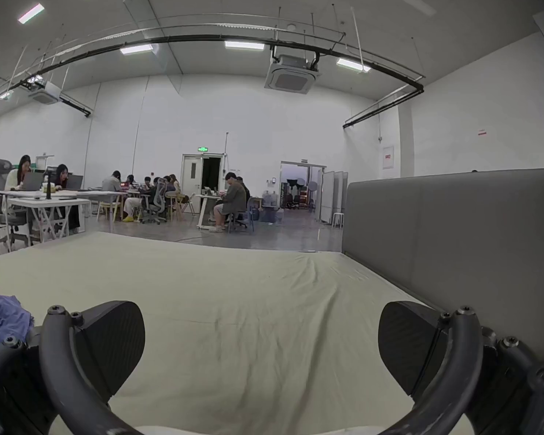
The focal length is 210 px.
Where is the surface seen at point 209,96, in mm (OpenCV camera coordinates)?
(-2249, -4371, 6494)

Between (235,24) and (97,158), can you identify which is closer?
(235,24)

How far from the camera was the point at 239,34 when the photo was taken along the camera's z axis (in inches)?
163.16

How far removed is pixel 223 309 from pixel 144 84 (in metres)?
8.957

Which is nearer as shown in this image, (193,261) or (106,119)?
(193,261)

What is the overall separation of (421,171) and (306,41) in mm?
5939

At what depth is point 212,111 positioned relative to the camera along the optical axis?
660.7 centimetres

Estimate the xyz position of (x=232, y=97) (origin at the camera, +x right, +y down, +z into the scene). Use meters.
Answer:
(-1.403, -4.345, 6.640)

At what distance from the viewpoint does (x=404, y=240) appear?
0.816 meters

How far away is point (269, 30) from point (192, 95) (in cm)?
380.0

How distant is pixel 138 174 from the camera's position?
6427 mm

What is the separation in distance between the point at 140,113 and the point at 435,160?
35.652ft

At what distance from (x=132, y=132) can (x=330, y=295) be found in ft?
27.417

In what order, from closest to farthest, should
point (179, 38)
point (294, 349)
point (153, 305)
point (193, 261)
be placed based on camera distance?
point (294, 349)
point (153, 305)
point (193, 261)
point (179, 38)

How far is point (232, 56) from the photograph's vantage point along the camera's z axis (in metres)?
5.336

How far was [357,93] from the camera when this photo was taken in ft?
23.378

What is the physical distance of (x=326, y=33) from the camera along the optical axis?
390.8 cm

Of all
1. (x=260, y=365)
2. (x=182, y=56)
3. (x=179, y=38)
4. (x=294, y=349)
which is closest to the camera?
(x=260, y=365)

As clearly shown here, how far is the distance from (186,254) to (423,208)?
1.230 metres

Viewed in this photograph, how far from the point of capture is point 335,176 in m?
6.643

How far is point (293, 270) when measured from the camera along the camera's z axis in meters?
1.067

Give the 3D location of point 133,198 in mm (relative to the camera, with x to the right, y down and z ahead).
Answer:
(-3165, -383, 4083)
